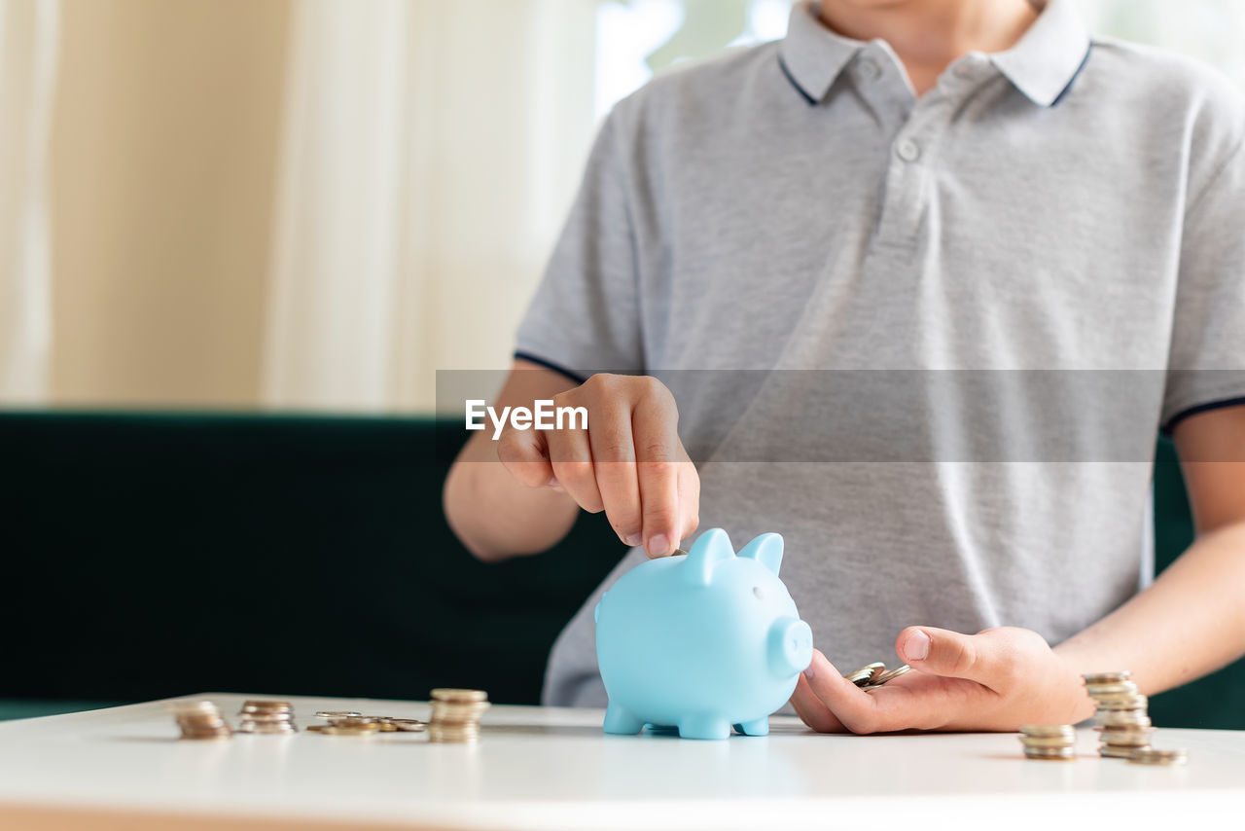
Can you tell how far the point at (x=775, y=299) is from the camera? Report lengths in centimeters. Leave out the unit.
101.9

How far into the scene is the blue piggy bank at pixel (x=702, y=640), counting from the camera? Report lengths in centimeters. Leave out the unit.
71.6

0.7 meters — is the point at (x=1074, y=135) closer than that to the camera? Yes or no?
No.

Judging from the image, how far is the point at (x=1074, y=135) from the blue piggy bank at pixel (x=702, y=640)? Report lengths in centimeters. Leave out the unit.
45.9

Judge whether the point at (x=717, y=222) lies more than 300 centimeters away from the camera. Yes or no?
No.

